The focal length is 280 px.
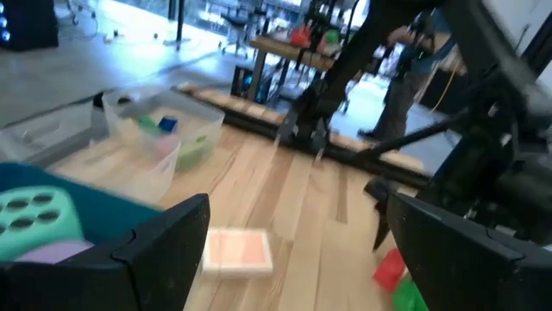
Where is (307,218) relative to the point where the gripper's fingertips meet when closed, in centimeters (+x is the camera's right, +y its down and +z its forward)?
(4.2, 8.7, 37.9)

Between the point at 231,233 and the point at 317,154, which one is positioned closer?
the point at 231,233

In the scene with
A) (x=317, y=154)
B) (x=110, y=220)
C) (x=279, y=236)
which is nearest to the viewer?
(x=110, y=220)

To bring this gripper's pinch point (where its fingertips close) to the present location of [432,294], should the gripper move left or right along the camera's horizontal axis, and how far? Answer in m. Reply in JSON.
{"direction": "right", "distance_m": 0.036}

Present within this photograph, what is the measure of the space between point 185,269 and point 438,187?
0.346 m

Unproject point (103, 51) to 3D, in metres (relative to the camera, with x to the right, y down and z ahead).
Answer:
(-2.094, -1.278, 3.314)

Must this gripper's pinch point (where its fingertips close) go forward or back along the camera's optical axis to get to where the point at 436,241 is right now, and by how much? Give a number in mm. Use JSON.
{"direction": "back", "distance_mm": 30}

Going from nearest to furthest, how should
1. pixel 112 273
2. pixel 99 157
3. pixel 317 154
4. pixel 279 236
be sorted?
pixel 112 273 < pixel 279 236 < pixel 99 157 < pixel 317 154

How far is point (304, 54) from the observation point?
1814 mm

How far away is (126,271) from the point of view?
0.056m

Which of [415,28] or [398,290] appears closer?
[398,290]

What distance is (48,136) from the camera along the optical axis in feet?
1.375

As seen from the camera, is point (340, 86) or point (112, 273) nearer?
point (112, 273)

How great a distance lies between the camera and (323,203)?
21.12 inches

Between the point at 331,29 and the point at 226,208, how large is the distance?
1867 mm

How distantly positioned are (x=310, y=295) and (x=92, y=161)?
407 mm

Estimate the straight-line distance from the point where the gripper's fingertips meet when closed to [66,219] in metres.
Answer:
0.272

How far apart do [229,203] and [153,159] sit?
0.166 meters

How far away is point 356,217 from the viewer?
528 millimetres

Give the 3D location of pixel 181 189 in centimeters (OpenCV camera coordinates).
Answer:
(-16.2, 5.3, 47.0)

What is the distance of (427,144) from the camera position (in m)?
3.287

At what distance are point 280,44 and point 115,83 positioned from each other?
1.808 m

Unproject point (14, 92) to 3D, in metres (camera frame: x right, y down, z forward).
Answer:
(-2.028, -0.508, 2.128)

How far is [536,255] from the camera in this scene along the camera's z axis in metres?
0.061

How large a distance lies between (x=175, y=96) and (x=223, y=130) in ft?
0.442

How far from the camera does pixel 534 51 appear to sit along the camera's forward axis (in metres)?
0.493

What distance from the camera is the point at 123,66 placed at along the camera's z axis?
121.24 inches
